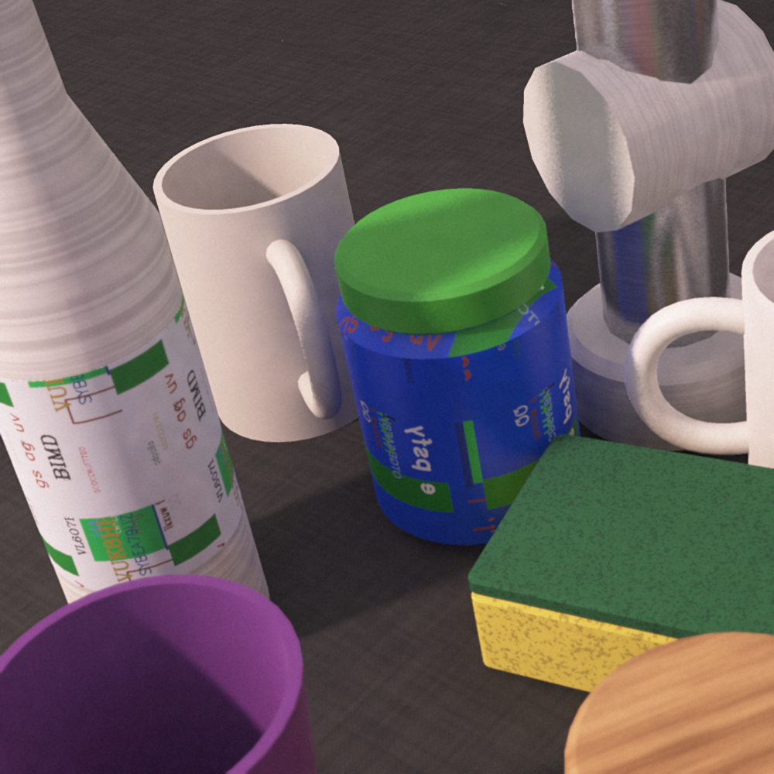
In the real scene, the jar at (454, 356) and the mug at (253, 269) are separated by 101 millimeters, point to point.
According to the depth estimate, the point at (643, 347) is 449 millimeters from the camera.
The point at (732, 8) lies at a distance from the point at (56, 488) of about 247 millimeters.
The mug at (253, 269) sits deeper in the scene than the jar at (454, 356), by 71 millimeters.
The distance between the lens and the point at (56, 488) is 407 millimeters.
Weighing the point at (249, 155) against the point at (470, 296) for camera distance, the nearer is the point at (470, 296).
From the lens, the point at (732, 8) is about 452 millimeters away.
